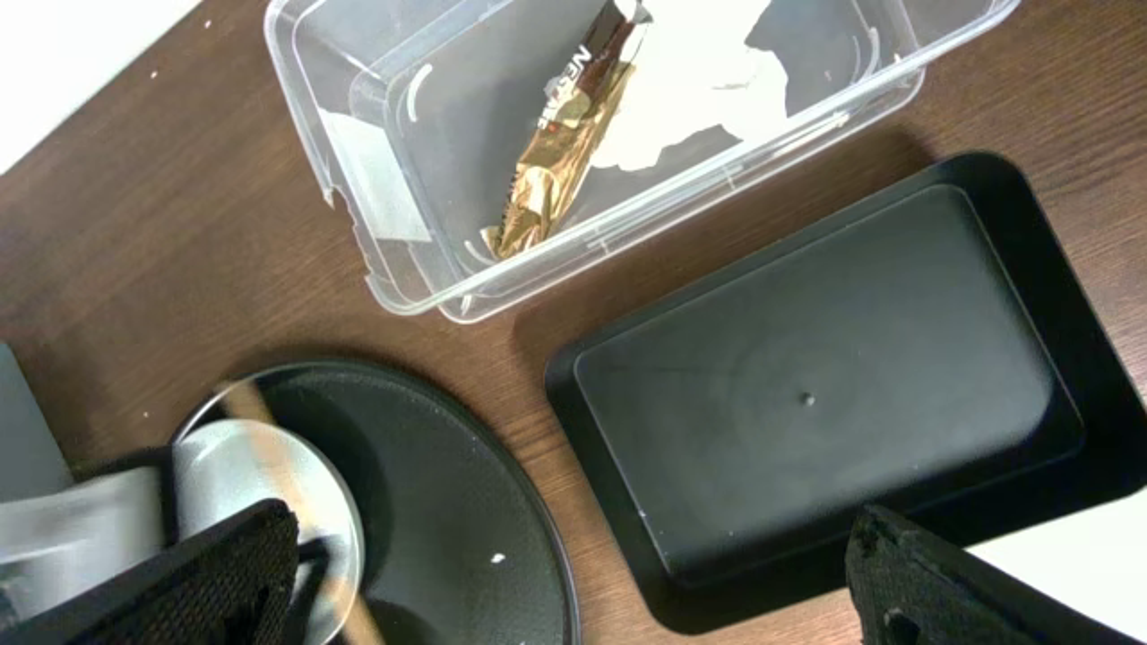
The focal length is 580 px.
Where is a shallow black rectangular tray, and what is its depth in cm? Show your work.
Position in the image: (882, 368)
Endpoints: (614, 529), (1086, 304)
Span in the image = sqrt((1086 - 614)^2 + (529 - 304)^2) = 523 px
True span ≈ 27.5 cm
Distance = focal length * true span / span in the image = 580 * 27.5 / 523 = 30.5 cm
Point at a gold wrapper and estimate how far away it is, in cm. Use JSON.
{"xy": [586, 90], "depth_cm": 30.1}
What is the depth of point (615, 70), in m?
0.298
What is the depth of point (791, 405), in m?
0.348
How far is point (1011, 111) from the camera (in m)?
0.312
